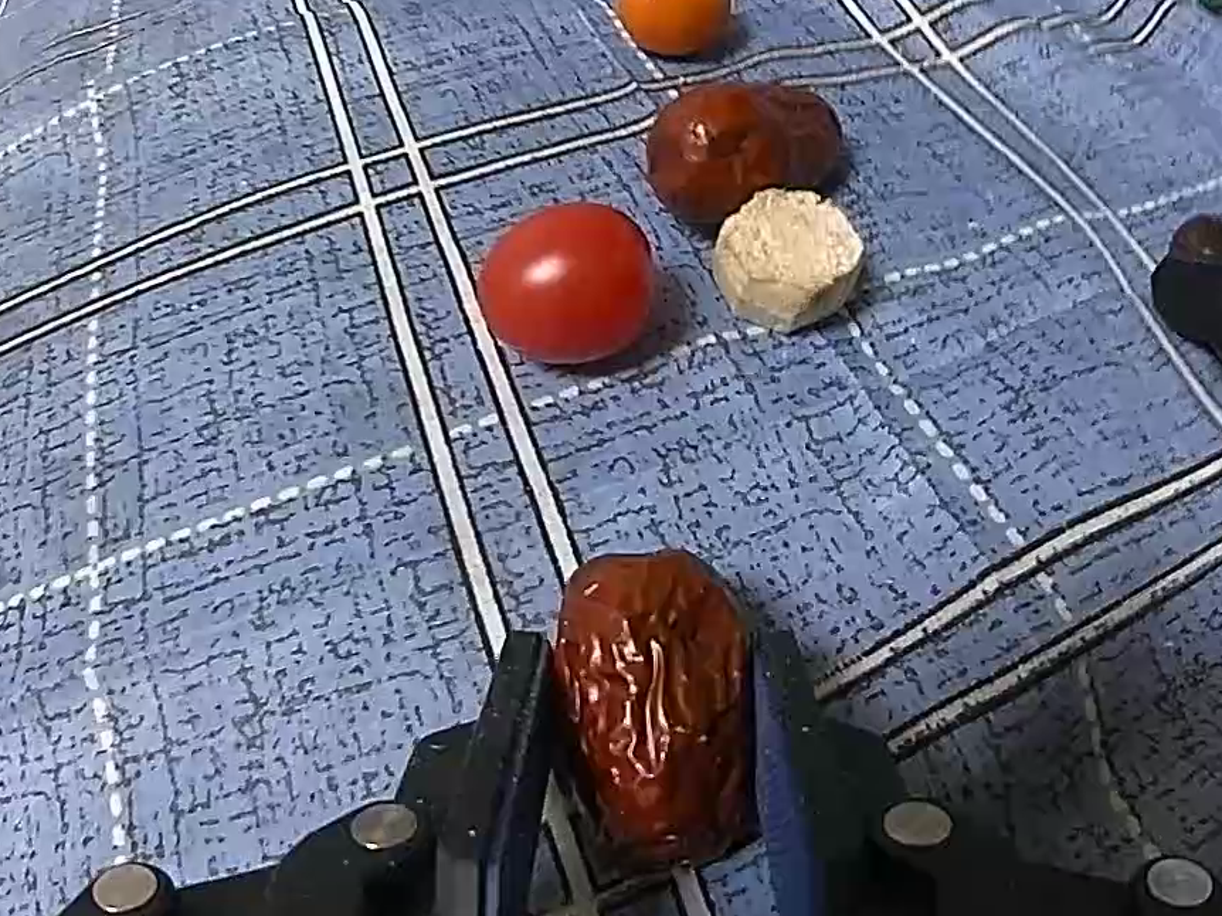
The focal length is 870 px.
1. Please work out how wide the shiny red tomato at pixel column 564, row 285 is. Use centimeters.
Looks like 3.1 centimeters.
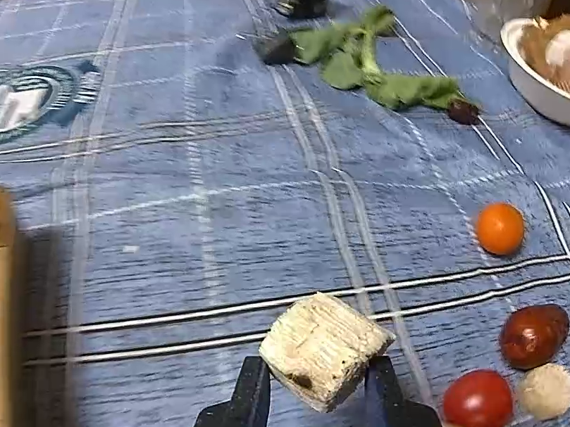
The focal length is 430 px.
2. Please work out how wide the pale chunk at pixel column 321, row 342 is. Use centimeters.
Looks like 2.7 centimeters.
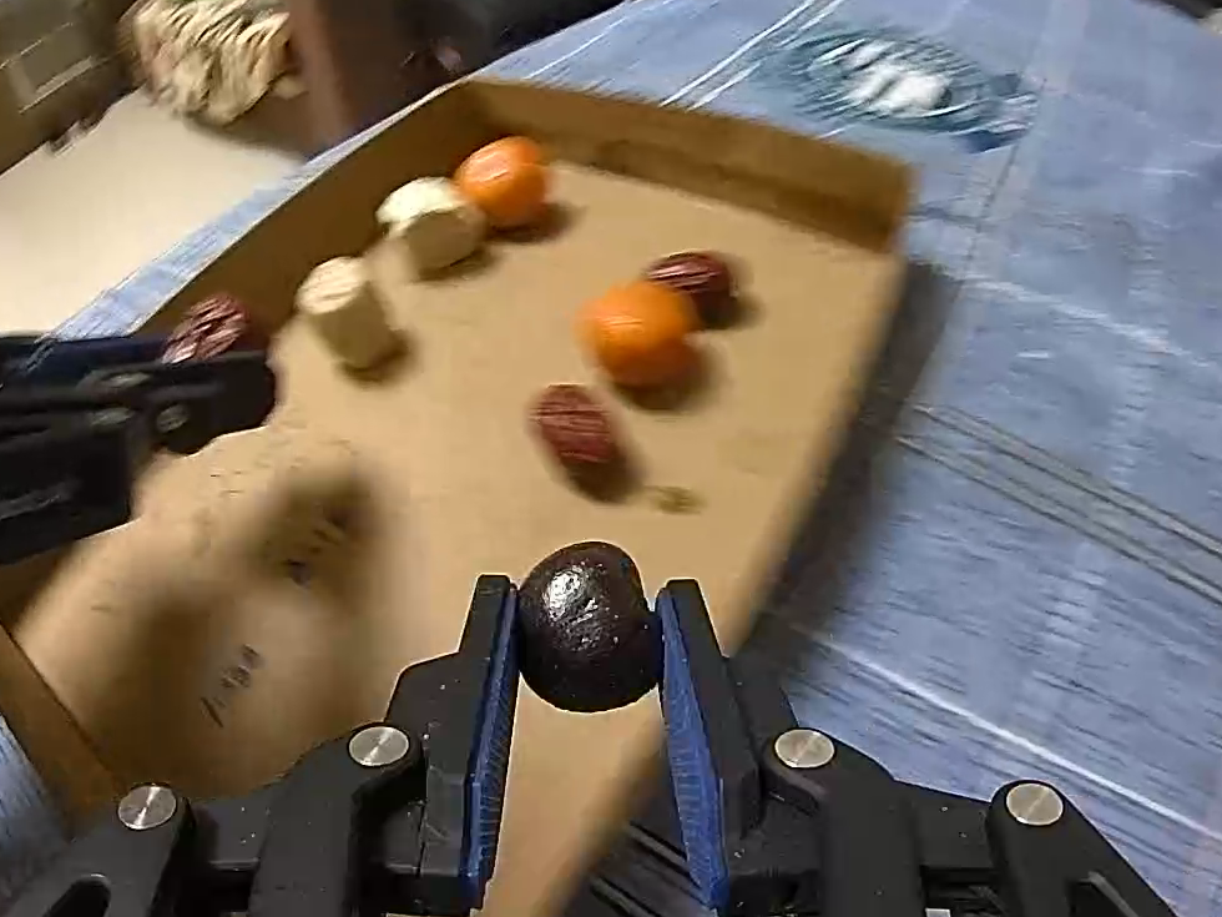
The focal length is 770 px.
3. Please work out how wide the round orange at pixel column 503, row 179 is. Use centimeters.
Looks like 3.3 centimeters.
